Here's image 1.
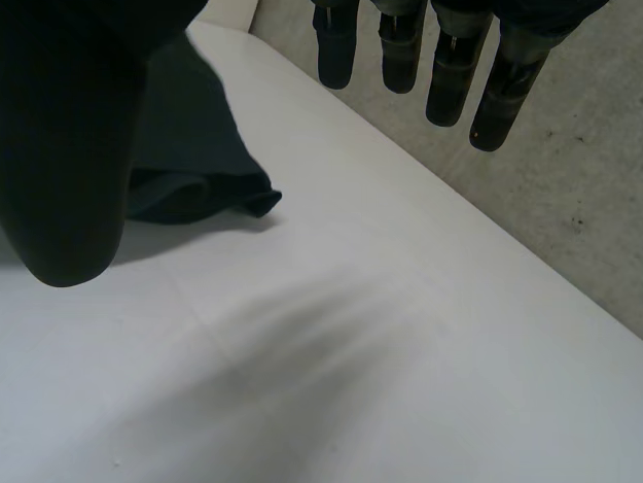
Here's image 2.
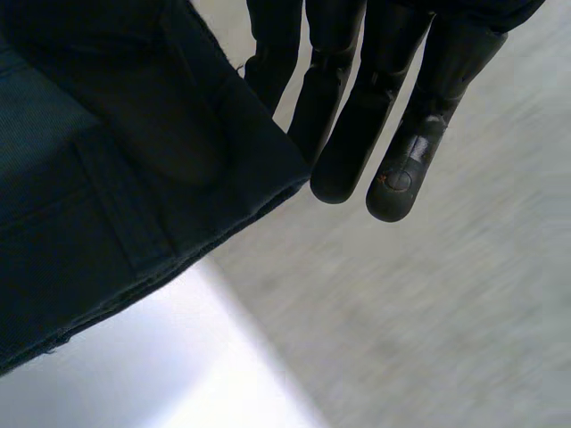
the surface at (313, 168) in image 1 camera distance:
50.5 centimeters
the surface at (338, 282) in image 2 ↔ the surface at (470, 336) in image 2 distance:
20.0 centimeters
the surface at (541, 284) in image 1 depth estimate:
55.1 centimeters
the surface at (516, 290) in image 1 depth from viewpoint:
50.1 centimeters
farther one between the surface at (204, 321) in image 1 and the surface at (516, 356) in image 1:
the surface at (516, 356) in image 1
